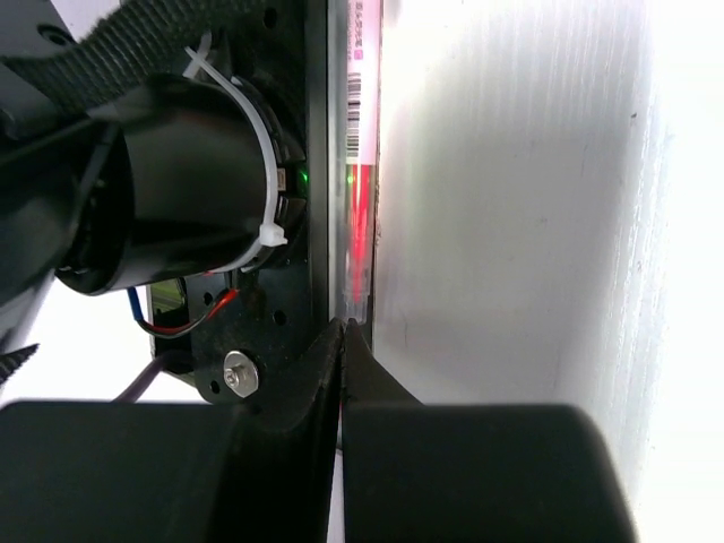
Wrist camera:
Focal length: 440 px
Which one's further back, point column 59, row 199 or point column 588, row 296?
point column 588, row 296

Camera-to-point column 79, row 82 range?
7.7 cm

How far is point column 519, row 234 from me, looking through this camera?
11.9 cm

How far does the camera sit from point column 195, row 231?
12.0 cm

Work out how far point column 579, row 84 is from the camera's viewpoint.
10.5 cm

